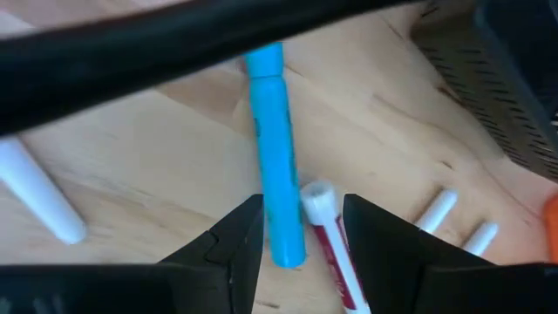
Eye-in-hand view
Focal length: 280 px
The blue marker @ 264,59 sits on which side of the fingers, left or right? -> It's left for the blue marker @ 264,59.
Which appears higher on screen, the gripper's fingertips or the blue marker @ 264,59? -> The blue marker @ 264,59 is higher in the picture.
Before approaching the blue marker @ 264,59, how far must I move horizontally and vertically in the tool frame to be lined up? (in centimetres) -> Go 2 centimetres left and 5 centimetres up.
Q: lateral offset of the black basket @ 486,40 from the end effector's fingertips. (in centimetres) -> Best guess: 7 centimetres right.
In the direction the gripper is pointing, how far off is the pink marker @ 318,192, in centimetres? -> Still 3 centimetres.
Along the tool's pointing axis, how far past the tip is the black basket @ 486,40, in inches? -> Approx. 1 inch.
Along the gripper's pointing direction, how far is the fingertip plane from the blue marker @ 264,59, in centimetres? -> Estimated 3 centimetres.
